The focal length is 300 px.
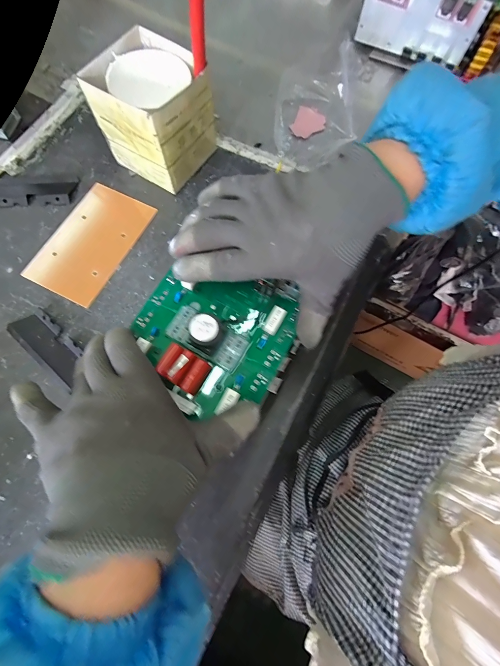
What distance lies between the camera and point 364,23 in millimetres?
495

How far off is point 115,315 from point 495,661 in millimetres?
384

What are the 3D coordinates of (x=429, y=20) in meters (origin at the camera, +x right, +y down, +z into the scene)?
(0.274, -0.477, 0.452)

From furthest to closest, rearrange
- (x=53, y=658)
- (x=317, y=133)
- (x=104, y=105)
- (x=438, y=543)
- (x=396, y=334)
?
1. (x=396, y=334)
2. (x=317, y=133)
3. (x=104, y=105)
4. (x=438, y=543)
5. (x=53, y=658)

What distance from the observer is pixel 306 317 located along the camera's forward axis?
24.3 cm

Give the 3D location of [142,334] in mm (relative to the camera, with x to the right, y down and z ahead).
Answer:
(-90, 1, 248)

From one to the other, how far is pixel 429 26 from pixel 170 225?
1.670 ft

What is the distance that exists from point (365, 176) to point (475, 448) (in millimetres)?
187

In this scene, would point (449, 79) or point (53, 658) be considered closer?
point (53, 658)

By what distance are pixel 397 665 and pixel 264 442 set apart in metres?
0.184

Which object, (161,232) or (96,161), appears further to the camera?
(96,161)

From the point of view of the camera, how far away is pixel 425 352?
3.047 ft

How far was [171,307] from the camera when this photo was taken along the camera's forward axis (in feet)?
0.837

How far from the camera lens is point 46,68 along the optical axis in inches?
19.69

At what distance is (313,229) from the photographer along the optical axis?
20.8 cm

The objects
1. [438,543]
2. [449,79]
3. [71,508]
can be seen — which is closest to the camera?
[71,508]

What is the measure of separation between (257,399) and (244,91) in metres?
0.517

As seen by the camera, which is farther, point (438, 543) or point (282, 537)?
point (282, 537)

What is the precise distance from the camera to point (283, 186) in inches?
8.65

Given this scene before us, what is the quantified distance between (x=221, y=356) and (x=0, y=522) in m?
0.276

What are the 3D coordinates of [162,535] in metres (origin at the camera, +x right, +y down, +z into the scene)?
(-0.041, 0.096, 0.140)

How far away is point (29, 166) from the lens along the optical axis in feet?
1.396

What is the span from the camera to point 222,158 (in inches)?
17.25
